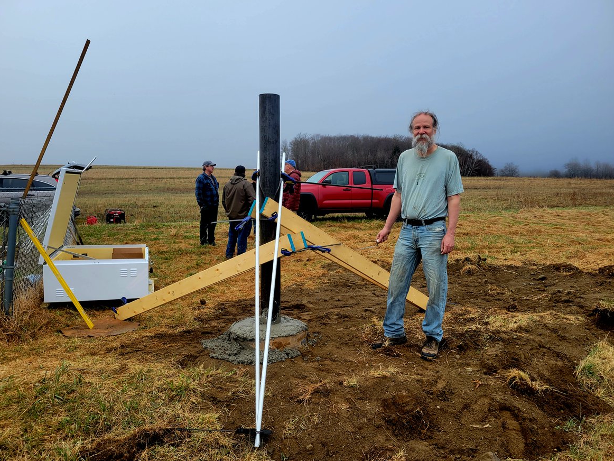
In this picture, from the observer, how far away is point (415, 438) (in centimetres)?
273

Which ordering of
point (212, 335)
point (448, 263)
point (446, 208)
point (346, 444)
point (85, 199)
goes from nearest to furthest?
1. point (346, 444)
2. point (446, 208)
3. point (212, 335)
4. point (448, 263)
5. point (85, 199)

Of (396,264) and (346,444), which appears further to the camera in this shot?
(396,264)

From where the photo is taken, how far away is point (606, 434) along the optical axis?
2.73m

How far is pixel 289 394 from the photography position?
10.5ft

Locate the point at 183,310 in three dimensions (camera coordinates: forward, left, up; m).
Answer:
(5.70, 1.56, -1.00)

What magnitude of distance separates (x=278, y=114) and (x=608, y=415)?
3374 millimetres

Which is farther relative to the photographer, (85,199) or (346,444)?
(85,199)

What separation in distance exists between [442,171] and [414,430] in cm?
205

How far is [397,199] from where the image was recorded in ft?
13.9

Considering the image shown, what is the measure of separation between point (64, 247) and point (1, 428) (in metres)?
4.09

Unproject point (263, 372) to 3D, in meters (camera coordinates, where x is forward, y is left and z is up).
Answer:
(2.54, 0.24, -0.79)

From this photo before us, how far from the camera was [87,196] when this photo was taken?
28.5 m

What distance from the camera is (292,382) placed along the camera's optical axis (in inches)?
133

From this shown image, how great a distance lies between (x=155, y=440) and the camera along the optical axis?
2618 millimetres

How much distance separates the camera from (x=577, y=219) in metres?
14.9

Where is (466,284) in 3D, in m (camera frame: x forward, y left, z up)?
(6.67, -2.35, -0.80)

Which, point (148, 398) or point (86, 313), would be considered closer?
point (148, 398)

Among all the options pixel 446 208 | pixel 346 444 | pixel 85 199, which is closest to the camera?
pixel 346 444

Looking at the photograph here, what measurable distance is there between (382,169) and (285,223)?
40.7 ft

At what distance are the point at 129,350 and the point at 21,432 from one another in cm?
146

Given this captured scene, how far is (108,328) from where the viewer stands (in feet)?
16.1

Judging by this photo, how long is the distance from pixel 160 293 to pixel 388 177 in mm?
12818
